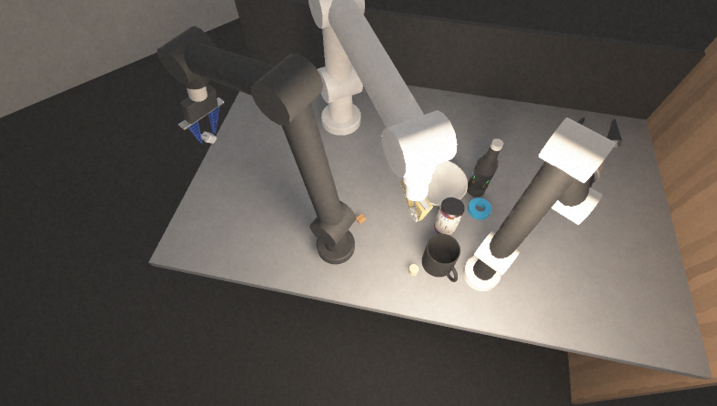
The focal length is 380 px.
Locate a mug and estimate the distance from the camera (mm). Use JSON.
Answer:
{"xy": [441, 253], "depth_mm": 1107}

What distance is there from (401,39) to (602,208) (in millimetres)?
865

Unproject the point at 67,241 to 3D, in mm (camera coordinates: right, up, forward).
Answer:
(-1476, -195, 1938)

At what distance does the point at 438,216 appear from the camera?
1096mm

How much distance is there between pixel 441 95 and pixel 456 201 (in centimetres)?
57.1

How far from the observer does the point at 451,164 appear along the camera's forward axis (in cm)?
122.4

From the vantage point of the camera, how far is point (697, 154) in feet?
3.65

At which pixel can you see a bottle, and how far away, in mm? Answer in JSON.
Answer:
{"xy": [484, 169], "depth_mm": 1095}

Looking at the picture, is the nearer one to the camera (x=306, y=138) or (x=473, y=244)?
(x=306, y=138)

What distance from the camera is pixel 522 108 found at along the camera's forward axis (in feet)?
4.65

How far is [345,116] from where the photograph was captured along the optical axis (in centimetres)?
131.1

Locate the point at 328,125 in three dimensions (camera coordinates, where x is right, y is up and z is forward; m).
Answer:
(-0.106, 0.274, 1.327)

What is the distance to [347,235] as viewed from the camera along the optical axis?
1104 mm

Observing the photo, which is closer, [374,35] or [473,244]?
[374,35]

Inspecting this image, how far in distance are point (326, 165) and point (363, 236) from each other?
397 millimetres

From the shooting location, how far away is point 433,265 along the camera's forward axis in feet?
3.34

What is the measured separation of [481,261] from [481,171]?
279 mm

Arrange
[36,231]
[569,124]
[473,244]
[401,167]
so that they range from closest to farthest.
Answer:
[569,124], [401,167], [473,244], [36,231]

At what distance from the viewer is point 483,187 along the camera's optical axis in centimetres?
116.8

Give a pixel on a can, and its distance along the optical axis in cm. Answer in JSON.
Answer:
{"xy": [449, 216], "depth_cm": 104.1}
